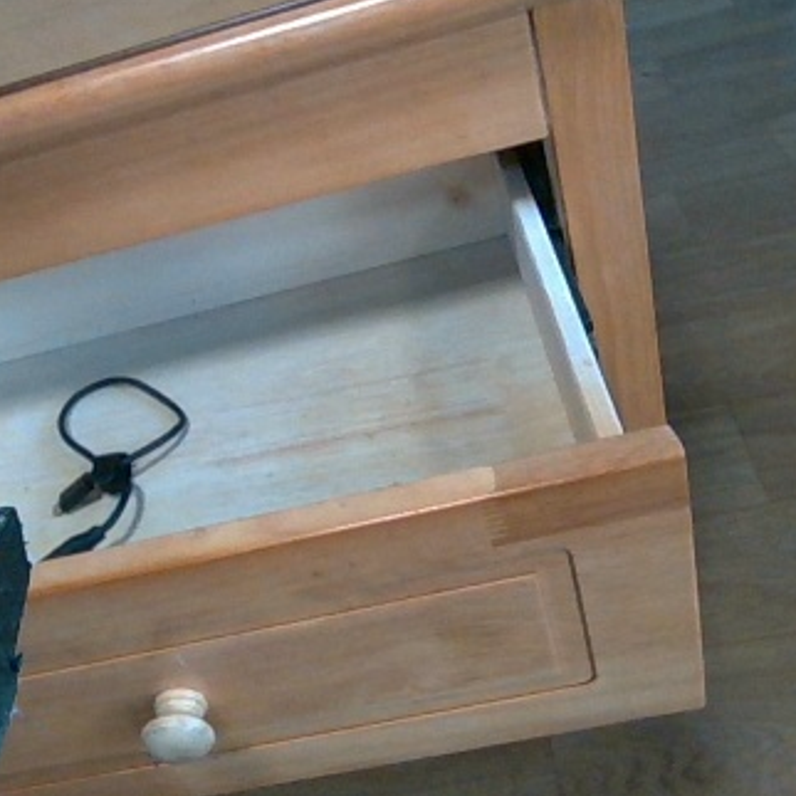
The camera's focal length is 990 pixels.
Tell me the distance between the camera and the round knob located at (176,720). That's 0.33 m.
For the gripper to line up with the round knob located at (176,720), what vertical move in the gripper's frame is needed? You need 0.22 m down.
Q: lateral offset of the round knob located at (176,720) from the end effector's fingertips. Should be 0.06 m to the left.
